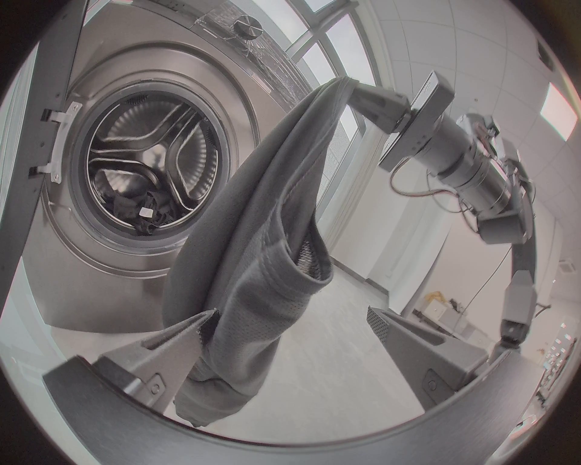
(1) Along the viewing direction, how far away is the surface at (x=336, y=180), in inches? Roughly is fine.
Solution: I'd estimate 79in.
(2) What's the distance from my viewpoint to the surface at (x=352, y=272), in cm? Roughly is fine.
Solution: Approximately 234cm.
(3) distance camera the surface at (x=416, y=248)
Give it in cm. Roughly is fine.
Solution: Depth: 198cm.
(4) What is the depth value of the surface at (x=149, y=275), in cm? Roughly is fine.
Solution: Maybe 28cm.
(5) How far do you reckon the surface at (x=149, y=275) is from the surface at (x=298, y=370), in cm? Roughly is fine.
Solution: My estimate is 59cm.
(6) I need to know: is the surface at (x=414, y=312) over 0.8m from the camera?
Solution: yes
